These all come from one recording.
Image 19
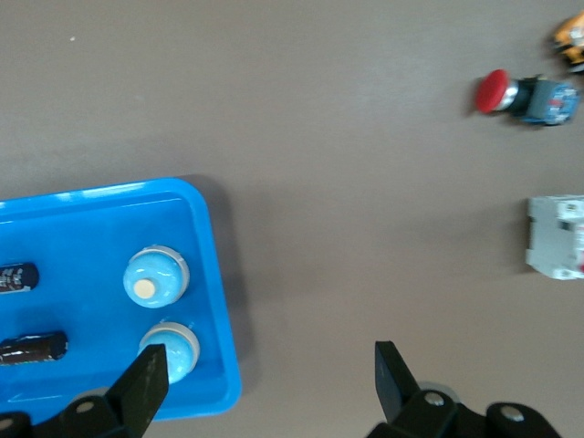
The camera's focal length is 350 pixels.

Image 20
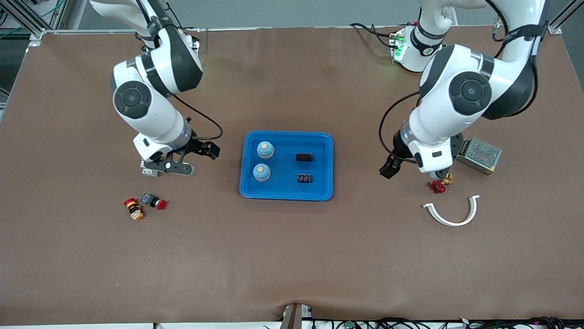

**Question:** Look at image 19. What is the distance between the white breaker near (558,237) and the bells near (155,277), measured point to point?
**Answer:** approx. 383mm

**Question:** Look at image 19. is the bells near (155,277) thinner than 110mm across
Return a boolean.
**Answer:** true

